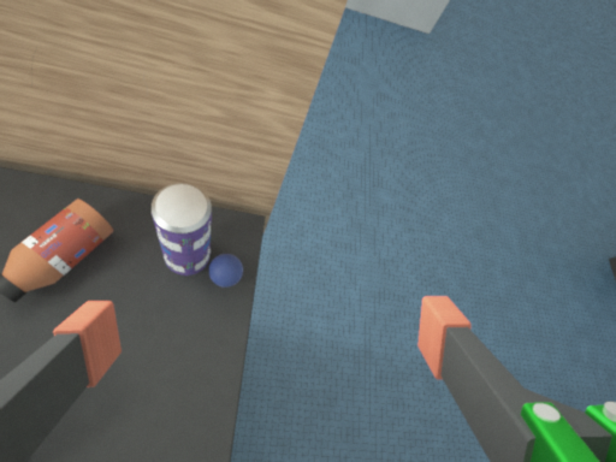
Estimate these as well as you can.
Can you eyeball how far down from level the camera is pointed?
~61°
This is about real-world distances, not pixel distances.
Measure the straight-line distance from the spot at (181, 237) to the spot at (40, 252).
~15 cm
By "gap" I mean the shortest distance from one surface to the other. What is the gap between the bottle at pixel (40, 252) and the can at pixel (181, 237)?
~6 cm
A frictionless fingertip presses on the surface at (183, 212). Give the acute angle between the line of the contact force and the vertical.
~0°
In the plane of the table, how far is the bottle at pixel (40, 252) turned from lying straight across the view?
~57°
